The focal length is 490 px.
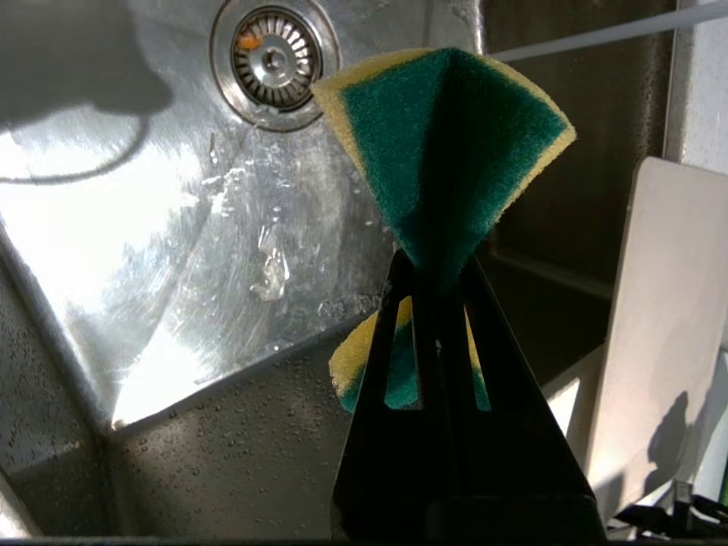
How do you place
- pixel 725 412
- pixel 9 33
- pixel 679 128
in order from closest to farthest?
pixel 9 33
pixel 679 128
pixel 725 412

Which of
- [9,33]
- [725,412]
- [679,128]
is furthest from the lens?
[725,412]

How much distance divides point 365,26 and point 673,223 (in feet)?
1.084

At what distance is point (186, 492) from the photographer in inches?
14.47

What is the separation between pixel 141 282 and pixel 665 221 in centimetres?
43.7

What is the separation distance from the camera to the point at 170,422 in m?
0.433

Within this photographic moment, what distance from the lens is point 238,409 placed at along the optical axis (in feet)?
1.442

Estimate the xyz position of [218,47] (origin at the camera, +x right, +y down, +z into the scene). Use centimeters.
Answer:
(-11.4, -17.8, 39.6)

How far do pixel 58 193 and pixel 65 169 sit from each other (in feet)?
0.058

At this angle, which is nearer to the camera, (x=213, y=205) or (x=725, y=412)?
(x=213, y=205)

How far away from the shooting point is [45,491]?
237 mm

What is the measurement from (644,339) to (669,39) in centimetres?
25.1

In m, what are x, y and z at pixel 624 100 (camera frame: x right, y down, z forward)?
(0.236, -0.156, 0.434)

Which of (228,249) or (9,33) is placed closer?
(9,33)

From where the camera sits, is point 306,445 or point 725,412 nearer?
point 306,445

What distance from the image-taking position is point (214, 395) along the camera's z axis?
0.458 m

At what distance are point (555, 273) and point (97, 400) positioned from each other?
468mm

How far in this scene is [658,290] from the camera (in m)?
0.422

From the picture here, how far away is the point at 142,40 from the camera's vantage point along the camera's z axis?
1.201 ft

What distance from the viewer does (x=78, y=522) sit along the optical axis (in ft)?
0.874

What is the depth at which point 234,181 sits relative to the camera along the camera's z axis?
429 mm

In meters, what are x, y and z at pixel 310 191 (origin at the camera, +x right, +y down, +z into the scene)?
(-0.050, -0.077, 0.472)

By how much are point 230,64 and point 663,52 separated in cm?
35.6
